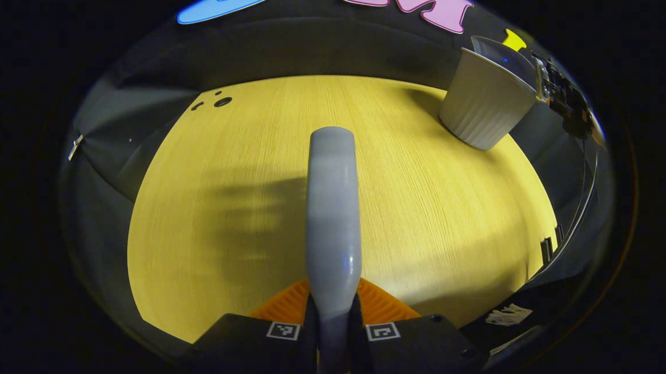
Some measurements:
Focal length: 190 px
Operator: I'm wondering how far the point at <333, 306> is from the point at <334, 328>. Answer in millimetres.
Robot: around 18 millimetres
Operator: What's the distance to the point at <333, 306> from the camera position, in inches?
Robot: around 3.0 inches
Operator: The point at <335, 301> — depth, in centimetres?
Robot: around 7.6 centimetres
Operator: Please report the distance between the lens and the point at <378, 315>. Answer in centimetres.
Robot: around 7.2 centimetres
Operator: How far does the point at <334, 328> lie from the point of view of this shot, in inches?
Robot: around 2.8 inches
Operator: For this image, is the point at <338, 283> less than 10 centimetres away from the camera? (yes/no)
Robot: yes
